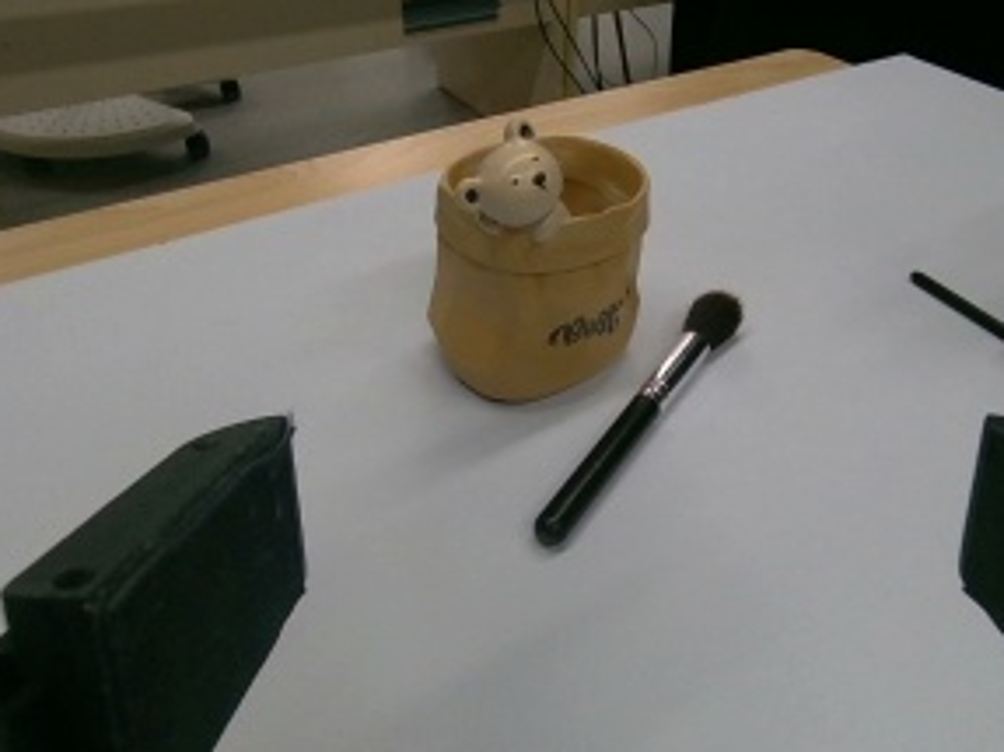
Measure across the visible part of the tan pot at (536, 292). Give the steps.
Physical size ≈ 7.4 cm
Opposite edges: (439, 252), (637, 276)
Apparent size = √((637 - 439)² + (276 - 252)²) = 199 px
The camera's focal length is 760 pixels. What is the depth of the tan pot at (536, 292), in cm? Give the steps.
Distance from the camera = focal length × physical size / apparent size = 760 × 7.4 / 199 = 28.3 cm
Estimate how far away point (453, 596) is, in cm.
23.4
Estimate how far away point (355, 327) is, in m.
0.33
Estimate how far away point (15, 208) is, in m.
1.56
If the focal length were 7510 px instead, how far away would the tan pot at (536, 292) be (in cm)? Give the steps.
Distance from the camera = focal length × physical size / apparent size = 7510 × 7.4 / 199 = 279.3 cm
